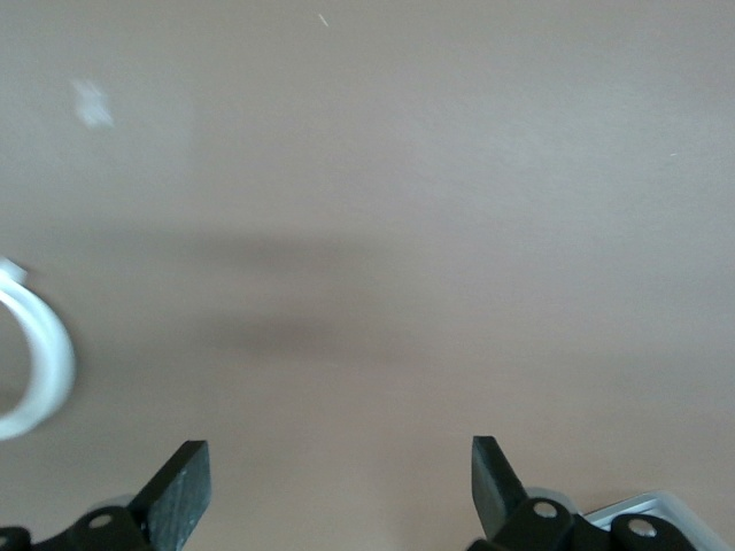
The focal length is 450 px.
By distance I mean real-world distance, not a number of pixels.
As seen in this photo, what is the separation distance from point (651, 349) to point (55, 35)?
602 mm

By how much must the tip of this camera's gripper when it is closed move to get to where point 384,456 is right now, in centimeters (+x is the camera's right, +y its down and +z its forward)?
(2.3, 11.3, 27.9)

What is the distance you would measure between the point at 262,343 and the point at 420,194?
204 millimetres

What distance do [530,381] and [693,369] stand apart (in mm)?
154

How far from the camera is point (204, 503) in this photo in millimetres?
146

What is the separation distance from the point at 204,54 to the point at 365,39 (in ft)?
0.453

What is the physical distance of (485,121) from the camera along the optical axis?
1.255 ft

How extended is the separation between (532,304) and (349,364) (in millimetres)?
180

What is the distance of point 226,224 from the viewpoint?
0.405 metres

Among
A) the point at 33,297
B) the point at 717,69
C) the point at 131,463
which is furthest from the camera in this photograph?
the point at 131,463

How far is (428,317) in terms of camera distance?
1.364 feet

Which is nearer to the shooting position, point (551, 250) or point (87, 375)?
point (551, 250)

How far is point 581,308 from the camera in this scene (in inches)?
16.15

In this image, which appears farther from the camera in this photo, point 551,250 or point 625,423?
point 625,423

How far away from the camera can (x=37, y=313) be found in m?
0.410

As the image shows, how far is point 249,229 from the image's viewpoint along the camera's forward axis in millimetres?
405

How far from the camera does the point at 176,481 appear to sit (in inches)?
4.91

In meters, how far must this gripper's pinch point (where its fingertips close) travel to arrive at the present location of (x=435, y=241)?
0.267

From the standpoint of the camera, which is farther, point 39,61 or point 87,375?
point 87,375

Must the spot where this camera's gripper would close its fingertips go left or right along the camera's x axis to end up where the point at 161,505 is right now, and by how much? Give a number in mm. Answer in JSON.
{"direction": "left", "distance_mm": 45}

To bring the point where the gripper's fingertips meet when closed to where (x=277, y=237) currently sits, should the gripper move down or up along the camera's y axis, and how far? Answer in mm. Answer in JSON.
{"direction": "up", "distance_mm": 102}

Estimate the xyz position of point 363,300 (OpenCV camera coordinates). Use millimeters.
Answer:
(-7, 18, 414)

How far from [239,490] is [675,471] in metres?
0.439

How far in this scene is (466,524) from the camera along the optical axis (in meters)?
0.455

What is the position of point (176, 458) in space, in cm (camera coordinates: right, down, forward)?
(-5.9, 5.4, 13.5)

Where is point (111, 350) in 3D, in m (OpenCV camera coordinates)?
(-0.253, 0.069, 0.431)

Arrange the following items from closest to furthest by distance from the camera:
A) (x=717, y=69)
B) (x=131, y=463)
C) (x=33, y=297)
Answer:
(x=717, y=69) < (x=33, y=297) < (x=131, y=463)
